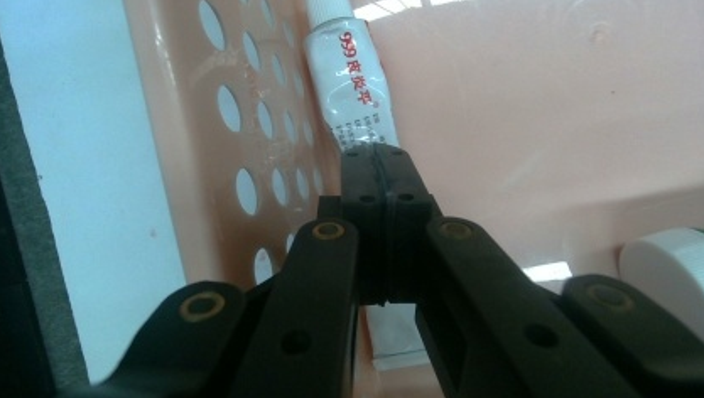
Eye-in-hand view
**what's the gap in depth from the white tube at <350, 80> to the spot at <75, 270>
(A) 2 centimeters
(B) 7 centimeters
(C) 1 centimeter
(D) 3 centimeters**
D

**what's the gap in depth from the spot at <254, 149> to the spot at <507, 233>
(A) 9 centimeters
(B) 5 centimeters
(C) 22 centimeters
(D) 14 centimeters**
B

**what's the gap in depth from the spot at <324, 252> to the spot at <424, 88>
(A) 4 centimeters
(B) 6 centimeters**
B

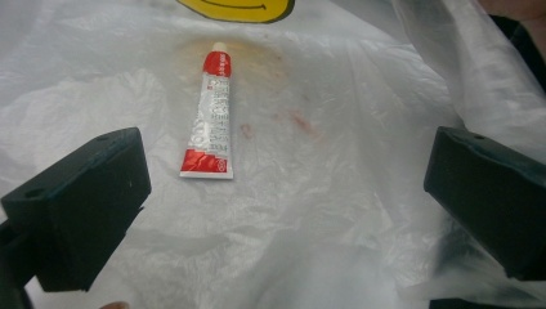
**what's the gap in depth from the red-and-white tube at <211, 112> to the spot at <192, 54>
(A) 5 centimeters
(B) 3 centimeters**
A

**what's the gap in depth from the spot at <41, 260> to the spot at <130, 83>
(A) 27 centimeters
(B) 42 centimeters
(C) 17 centimeters
(D) 66 centimeters**
C

**what's the gap in depth from the spot at <292, 246> to the spot at <125, 28>
(A) 10 centimeters
(B) 7 centimeters**
A

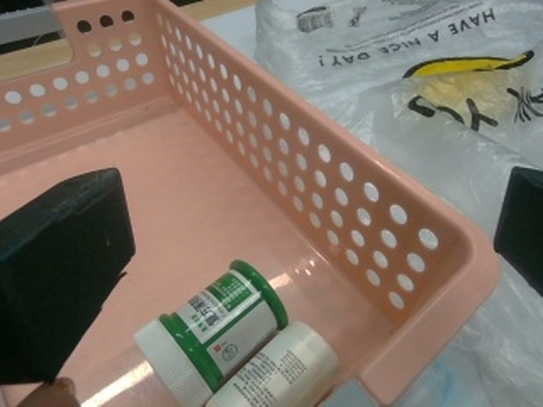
**what's the gap in depth from the spot at <299, 133> to the spot at <416, 94>
(A) 14 centimeters
(B) 9 centimeters
(C) 6 centimeters**
A

**what's the gap in depth from the green-capped white bottle at <212, 331> to the spot at <117, 153>
(A) 12 centimeters
(B) 44 centimeters
(C) 24 centimeters**
A

**what's the gap in depth from the spot at <277, 153> to the spot at <80, 172>
(A) 6 centimeters
(B) 2 centimeters
(C) 1 centimeter
(D) 3 centimeters**
A

